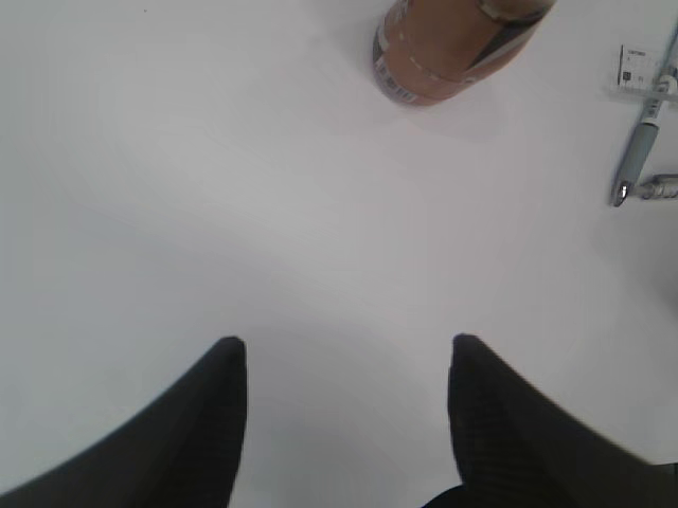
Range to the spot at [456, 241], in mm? 314
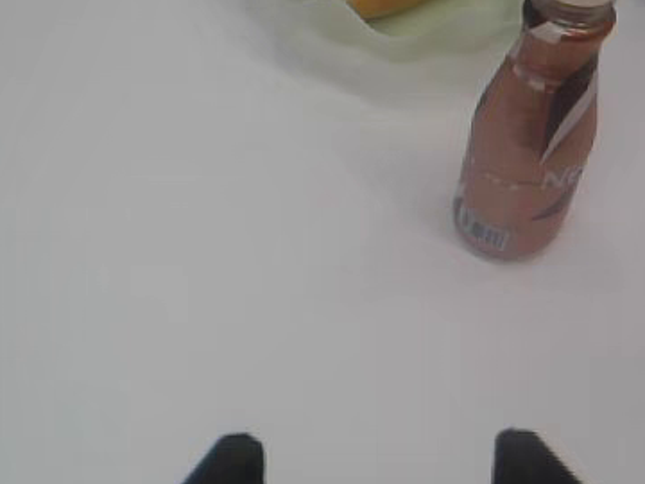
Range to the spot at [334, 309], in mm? 415
